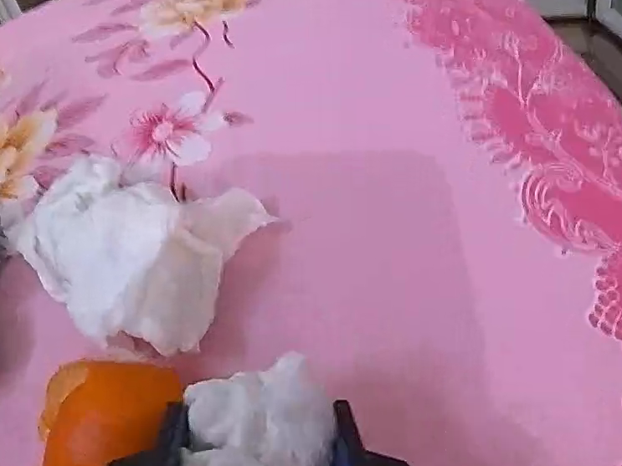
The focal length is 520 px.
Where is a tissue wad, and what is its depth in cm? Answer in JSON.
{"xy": [126, 260], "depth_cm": 15.3}
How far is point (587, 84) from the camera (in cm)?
21.1
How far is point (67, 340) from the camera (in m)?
0.18
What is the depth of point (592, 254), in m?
0.15
